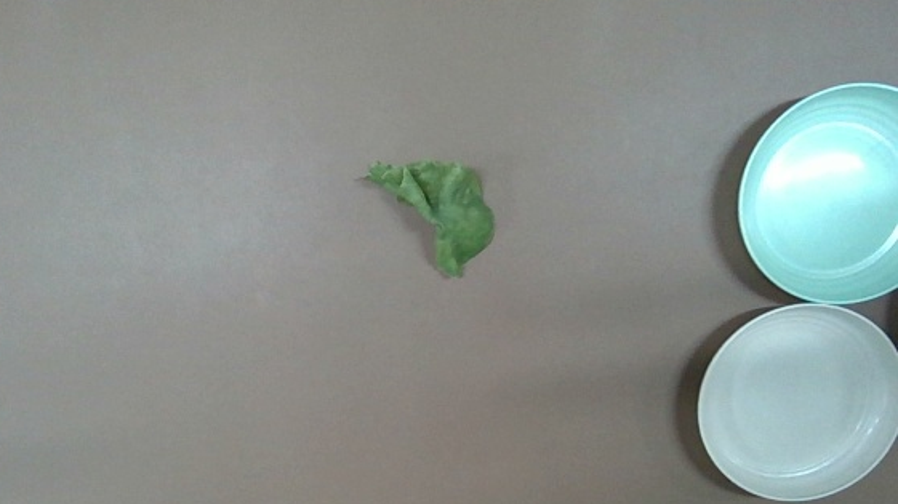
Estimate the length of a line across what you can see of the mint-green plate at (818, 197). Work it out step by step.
Actual size ≈ 18.9 cm
Edges: (818, 93), (818, 301)
Apparent size = 301 - 93 = 208 px
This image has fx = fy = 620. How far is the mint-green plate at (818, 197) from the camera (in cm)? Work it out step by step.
Distance = focal length * actual size / apparent size = 620 * 18.9 / 208 = 56.3 cm
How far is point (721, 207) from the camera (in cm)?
59.3
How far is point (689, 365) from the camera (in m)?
0.619
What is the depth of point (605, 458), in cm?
63.7
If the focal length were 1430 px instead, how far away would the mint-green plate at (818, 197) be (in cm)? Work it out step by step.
Distance = focal length * actual size / apparent size = 1430 * 18.9 / 208 = 129.9 cm
